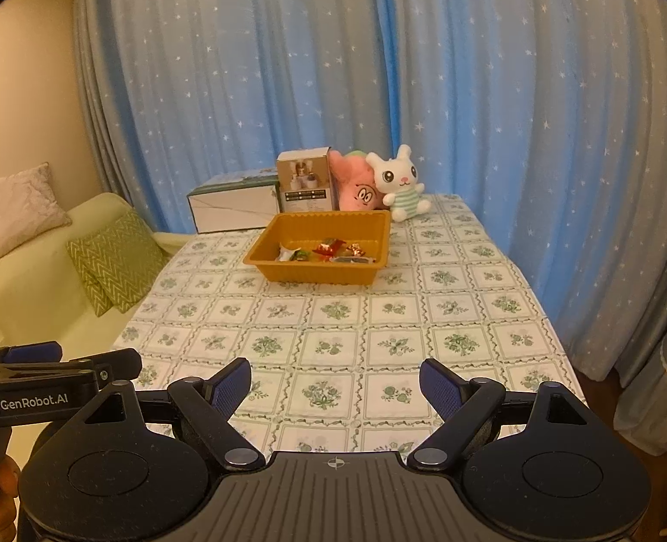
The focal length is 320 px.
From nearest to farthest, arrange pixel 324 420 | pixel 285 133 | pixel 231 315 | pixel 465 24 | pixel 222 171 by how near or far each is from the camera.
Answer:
1. pixel 324 420
2. pixel 231 315
3. pixel 465 24
4. pixel 285 133
5. pixel 222 171

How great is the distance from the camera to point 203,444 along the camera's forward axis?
59mm

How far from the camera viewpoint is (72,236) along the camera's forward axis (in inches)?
44.29

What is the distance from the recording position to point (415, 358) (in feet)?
1.475

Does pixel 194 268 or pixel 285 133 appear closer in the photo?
pixel 194 268

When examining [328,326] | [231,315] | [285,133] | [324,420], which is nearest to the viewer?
[324,420]

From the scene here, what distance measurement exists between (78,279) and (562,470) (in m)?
1.657

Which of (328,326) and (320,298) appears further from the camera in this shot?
(320,298)

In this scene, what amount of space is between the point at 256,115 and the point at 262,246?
0.675 meters

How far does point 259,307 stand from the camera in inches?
23.49

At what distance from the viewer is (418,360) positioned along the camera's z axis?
1.460 ft

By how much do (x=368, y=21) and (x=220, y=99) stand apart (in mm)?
626

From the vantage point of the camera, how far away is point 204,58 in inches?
38.63

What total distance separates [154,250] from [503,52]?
64.06 inches

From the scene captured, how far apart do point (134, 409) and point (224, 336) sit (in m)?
0.497

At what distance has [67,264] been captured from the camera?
1099mm

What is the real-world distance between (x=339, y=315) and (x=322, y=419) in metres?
0.205

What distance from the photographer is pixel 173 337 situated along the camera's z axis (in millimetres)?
543

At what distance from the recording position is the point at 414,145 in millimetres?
919

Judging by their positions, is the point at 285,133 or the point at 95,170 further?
the point at 95,170

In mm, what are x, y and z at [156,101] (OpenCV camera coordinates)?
(-816, -795, 1179)

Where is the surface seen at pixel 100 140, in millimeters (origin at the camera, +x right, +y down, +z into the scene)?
(-1254, -726, 1306)

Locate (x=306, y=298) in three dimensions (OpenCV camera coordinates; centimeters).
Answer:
(-5.1, 5.2, 60.1)
